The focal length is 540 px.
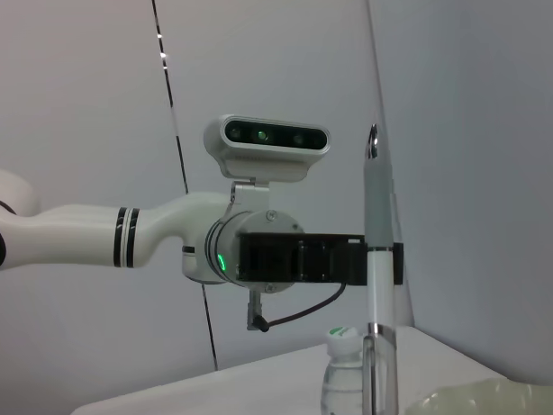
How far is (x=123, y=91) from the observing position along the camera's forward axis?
89.0 cm

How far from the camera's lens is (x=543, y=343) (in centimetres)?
69.7

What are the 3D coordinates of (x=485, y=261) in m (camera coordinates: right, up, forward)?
(0.298, -0.077, 0.777)

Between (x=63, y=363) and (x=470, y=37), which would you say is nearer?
(x=470, y=37)

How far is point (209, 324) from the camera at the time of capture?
0.941m

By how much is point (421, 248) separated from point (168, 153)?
1.505ft

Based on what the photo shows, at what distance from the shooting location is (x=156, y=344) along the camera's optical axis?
0.916m

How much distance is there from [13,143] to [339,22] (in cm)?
58.0

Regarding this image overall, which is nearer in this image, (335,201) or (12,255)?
(12,255)

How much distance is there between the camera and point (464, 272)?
831mm

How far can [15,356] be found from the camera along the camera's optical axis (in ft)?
2.815

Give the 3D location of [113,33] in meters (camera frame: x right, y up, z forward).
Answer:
(-0.261, 0.278, 0.884)

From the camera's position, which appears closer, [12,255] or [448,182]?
[12,255]

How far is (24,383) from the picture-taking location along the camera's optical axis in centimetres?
86.4

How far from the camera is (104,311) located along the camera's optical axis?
891mm

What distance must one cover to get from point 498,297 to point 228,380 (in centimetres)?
43.2

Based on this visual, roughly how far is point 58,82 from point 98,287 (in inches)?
13.00
